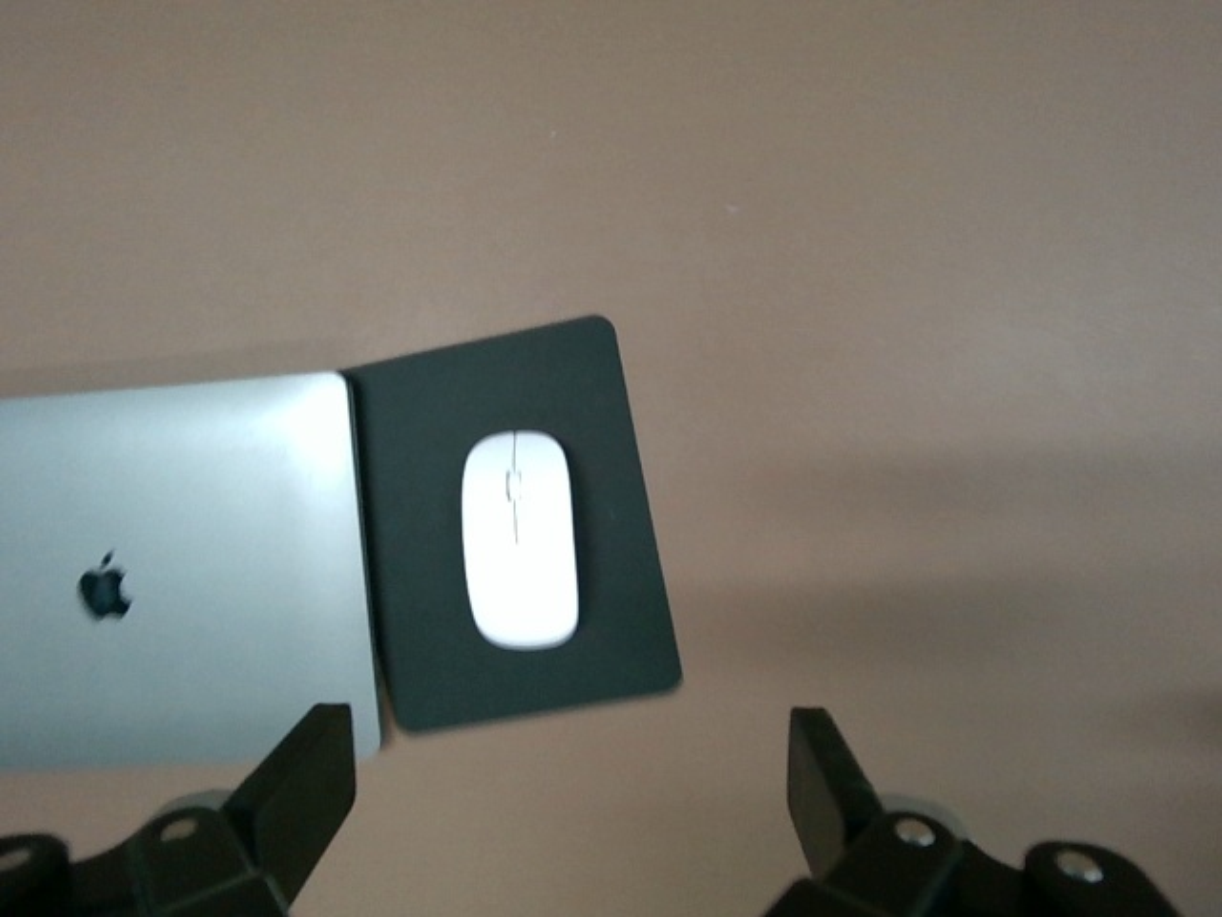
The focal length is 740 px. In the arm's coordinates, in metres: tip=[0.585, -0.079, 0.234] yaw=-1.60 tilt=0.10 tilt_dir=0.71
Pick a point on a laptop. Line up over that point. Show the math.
Laptop: at (184, 600)
Spot straight below the gripper: (627, 574)
Gap right in the image: about -0.243 m
Gap up in the image: about -0.011 m
Image right, in the arm's axes = (cos(yaw), sin(yaw)) = (cos(-1.60), sin(-1.60)) = (-0.029, -1.000)
Image up, in the arm's axes = (-sin(yaw), cos(yaw)) = (1.000, -0.029)
Move = gap right * image right + gap up * image up = -0.243 * (-0.029, -1.000) + (-0.011) * (1.000, -0.029) = (-0.004, 0.243) m
Goal = tip + move = (0.585, -0.079) + (-0.004, 0.243) = (0.581, 0.164) m
Length of the move = sqrt((-0.004)^2 + 0.243^2) = 0.243 m
Lined up already (within 0.02 m)? 0.243 >= 0.02, so no
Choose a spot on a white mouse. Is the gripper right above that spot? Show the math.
White mouse: at (520, 554)
Spot straight below the gripper: (627, 574)
Gap right in the image: about -0.053 m
Gap up in the image: about 0.013 m
Image right, in the arm's axes = (cos(yaw), sin(yaw)) = (cos(-1.60), sin(-1.60)) = (-0.029, -1.000)
Image up, in the arm's axes = (-sin(yaw), cos(yaw)) = (1.000, -0.029)
Move = gap right * image right + gap up * image up = -0.053 * (-0.029, -1.000) + 0.013 * (1.000, -0.029) = (0.015, 0.053) m
Goal = tip + move = (0.585, -0.079) + (0.015, 0.053) = (0.600, -0.026) m
Length of the move = sqrt(0.015^2 + 0.053^2) = 0.055 m
Lined up (within 0.02 m)? 0.055 >= 0.02, so no
